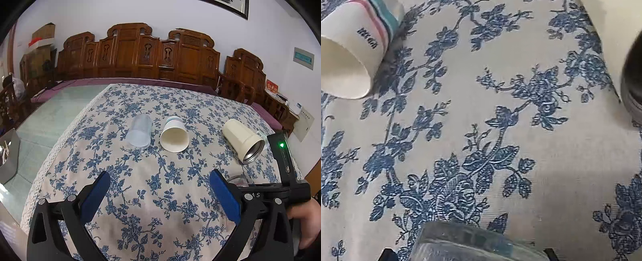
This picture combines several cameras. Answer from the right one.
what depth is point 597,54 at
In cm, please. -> 16.7
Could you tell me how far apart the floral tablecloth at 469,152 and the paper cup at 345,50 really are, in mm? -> 118
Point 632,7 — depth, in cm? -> 8.8
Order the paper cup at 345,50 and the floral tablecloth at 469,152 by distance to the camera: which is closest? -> floral tablecloth
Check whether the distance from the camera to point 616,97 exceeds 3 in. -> yes
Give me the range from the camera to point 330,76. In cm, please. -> 20.0
